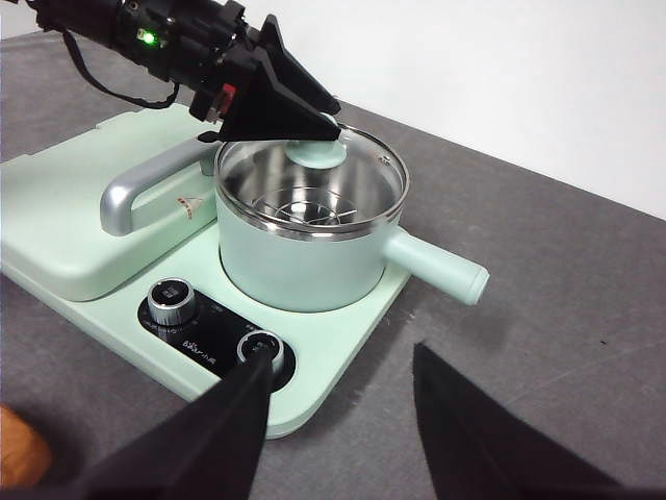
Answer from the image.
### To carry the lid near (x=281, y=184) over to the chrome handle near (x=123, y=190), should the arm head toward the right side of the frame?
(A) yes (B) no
B

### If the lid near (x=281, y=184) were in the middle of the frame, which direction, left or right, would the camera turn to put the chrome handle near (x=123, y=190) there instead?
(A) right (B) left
B

